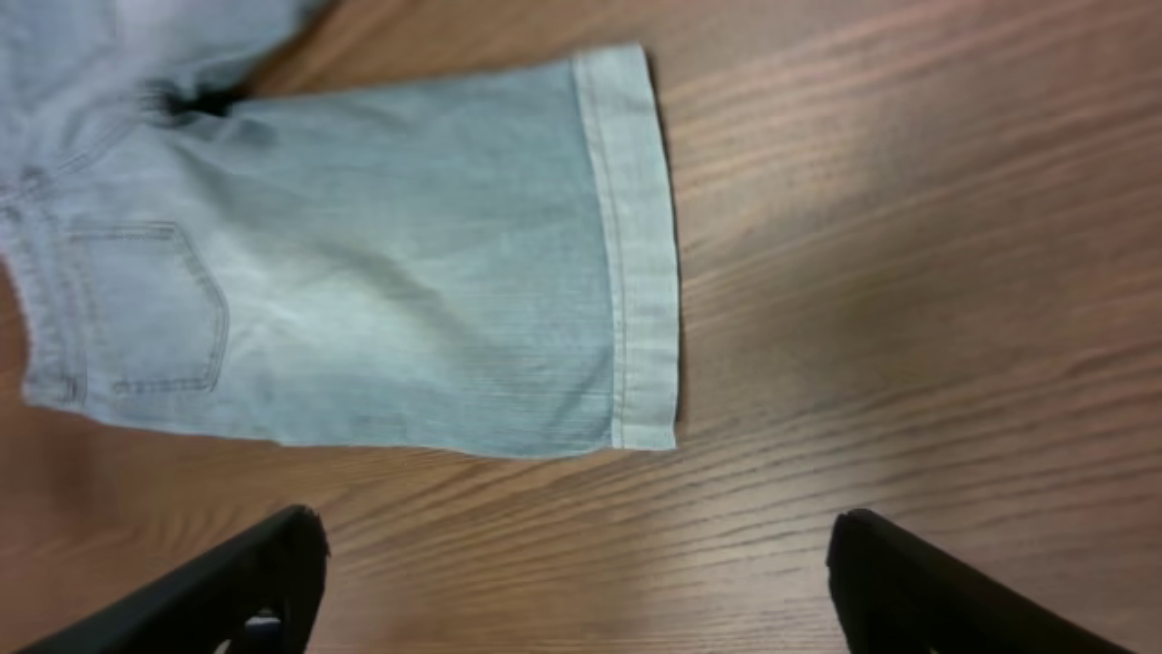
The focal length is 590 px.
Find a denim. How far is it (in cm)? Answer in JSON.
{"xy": [360, 266], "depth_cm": 36.3}
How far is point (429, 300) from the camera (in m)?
0.349
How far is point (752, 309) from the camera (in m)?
0.286
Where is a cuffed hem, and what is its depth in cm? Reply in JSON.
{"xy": [610, 71], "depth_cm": 28.5}
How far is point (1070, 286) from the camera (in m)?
0.239
